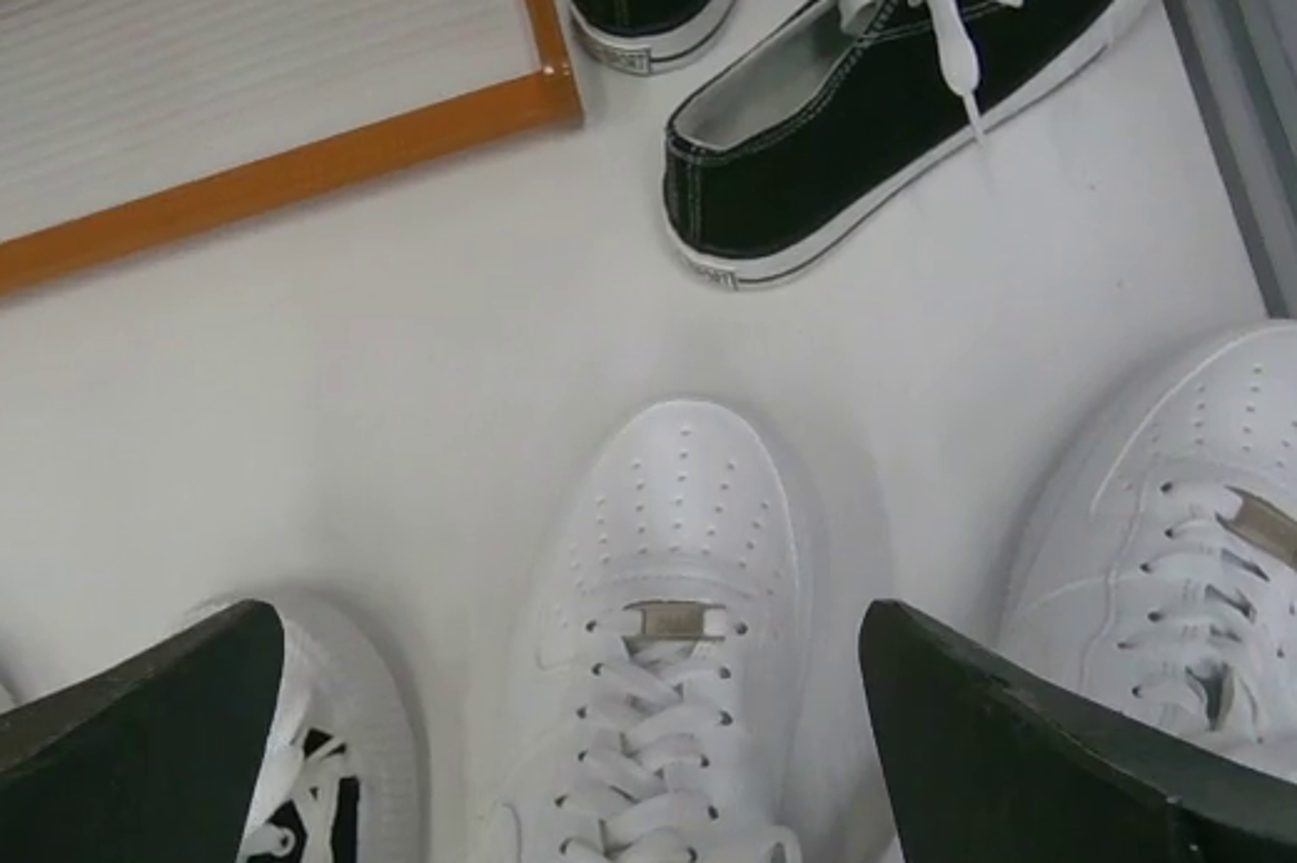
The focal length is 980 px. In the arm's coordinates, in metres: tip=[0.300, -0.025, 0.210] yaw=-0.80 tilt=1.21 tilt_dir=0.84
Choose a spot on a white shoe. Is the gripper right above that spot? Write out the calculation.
White shoe: at (644, 754)
Spot straight below the gripper: (651, 706)
Offset right in the picture ≈ -0.001 m
Offset up in the picture ≈ -0.013 m
Picture right, in the arm's axes = (cos(yaw), sin(yaw)) = (cos(-0.80), sin(-0.80)) = (0.697, -0.717)
Picture up, in the arm's axes = (-sin(yaw), cos(yaw)) = (0.717, 0.697)
Move = offset right × picture right + offset up × picture up = -0.001 × (0.697, -0.717) + (-0.013) × (0.717, 0.697) = (-0.010, -0.008) m
New position = tip + move = (0.300, -0.025) + (-0.010, -0.008) = (0.290, -0.033) m
Length of the move = √((-0.010)² + (-0.008)²) = 0.013 m
Lined up (within 0.02 m)? 0.013 < 0.02, so yes
